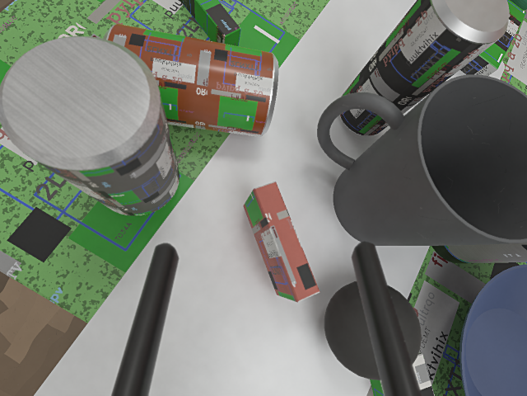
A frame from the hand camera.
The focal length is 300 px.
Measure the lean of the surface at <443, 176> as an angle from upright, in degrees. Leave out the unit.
4

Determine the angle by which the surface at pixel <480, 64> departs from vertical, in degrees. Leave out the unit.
0

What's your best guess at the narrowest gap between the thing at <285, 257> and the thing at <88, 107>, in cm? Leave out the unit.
5.6

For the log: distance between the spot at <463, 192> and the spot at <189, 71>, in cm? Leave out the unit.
22.5

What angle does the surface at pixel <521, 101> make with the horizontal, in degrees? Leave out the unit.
88

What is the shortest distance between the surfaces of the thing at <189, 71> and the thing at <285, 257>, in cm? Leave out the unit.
4.7

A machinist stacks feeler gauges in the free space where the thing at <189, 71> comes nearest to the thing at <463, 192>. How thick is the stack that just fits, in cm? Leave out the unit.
3.5

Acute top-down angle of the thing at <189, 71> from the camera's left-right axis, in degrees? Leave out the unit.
3

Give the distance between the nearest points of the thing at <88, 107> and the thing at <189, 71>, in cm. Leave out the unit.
0.5

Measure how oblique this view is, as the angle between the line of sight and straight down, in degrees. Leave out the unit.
17

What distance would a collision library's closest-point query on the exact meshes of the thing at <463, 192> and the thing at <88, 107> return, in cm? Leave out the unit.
10.6

